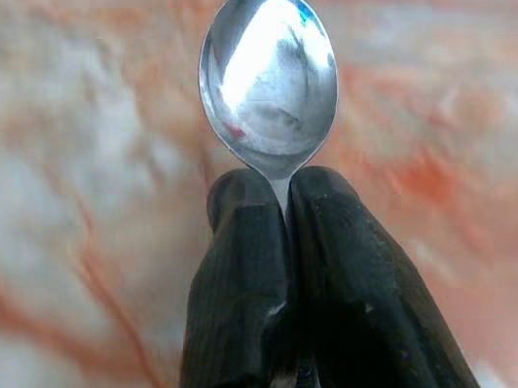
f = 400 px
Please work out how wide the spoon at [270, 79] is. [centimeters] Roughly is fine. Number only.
4

